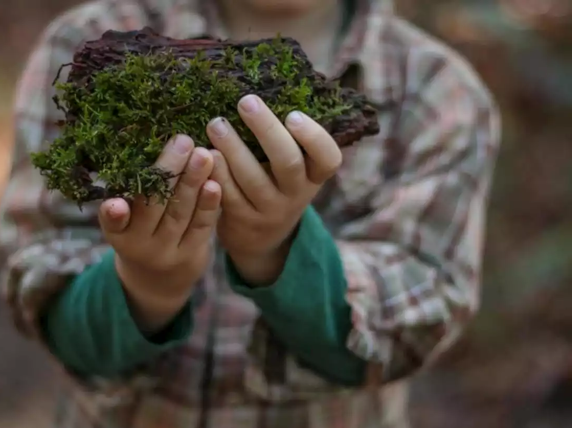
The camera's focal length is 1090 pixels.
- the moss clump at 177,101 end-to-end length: 0.210 metres
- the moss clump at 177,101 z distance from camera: 0.678 metres
